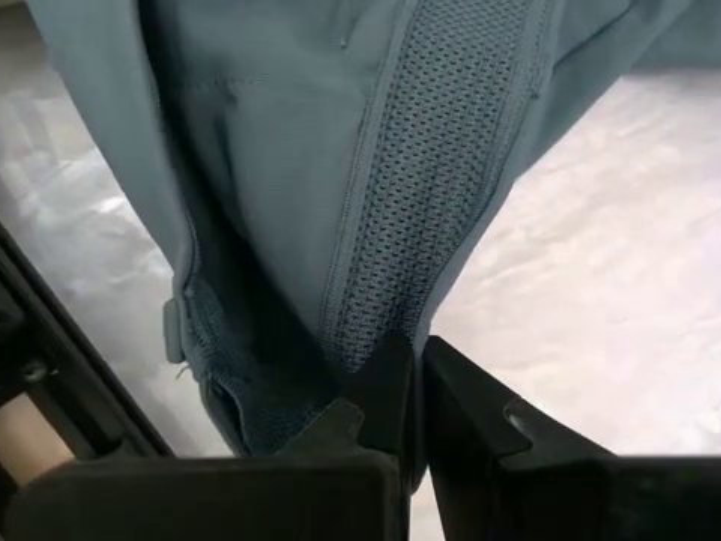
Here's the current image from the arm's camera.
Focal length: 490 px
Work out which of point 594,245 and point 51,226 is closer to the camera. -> Point 51,226.
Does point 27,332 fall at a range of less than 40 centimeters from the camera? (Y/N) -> Y.
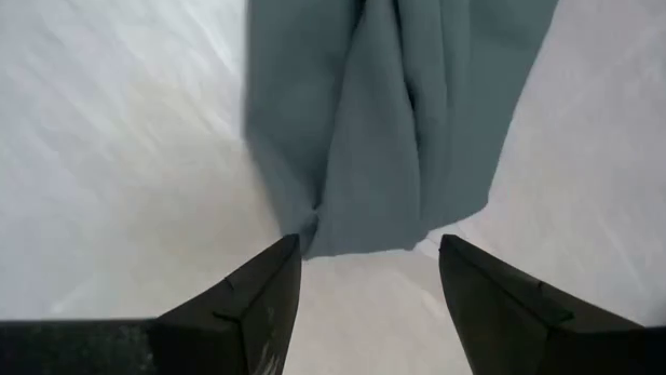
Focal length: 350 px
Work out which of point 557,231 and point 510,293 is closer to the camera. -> Point 510,293.
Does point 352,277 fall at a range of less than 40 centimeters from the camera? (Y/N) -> Y.
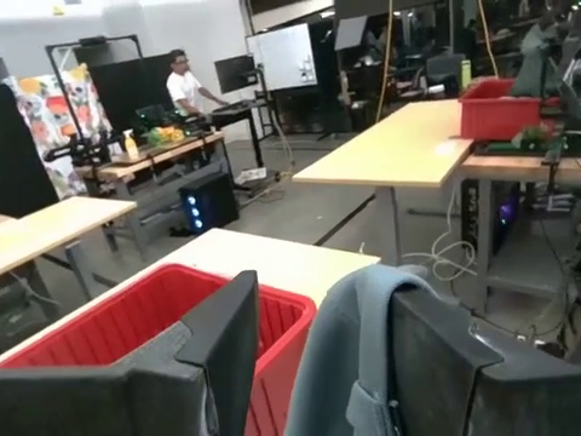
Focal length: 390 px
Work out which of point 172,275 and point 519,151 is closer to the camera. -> Point 172,275.
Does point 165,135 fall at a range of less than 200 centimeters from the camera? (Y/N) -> N.
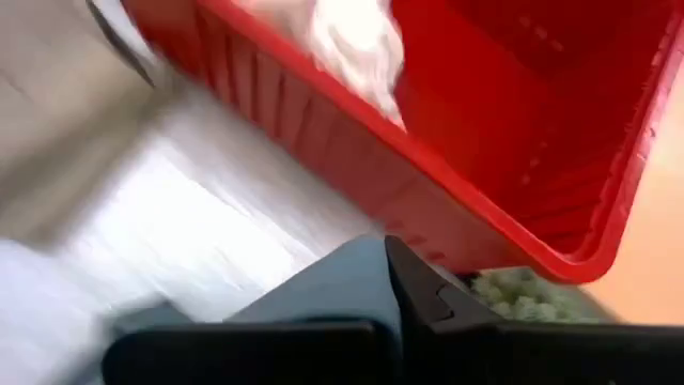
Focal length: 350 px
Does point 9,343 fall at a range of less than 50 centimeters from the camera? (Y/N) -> Y.
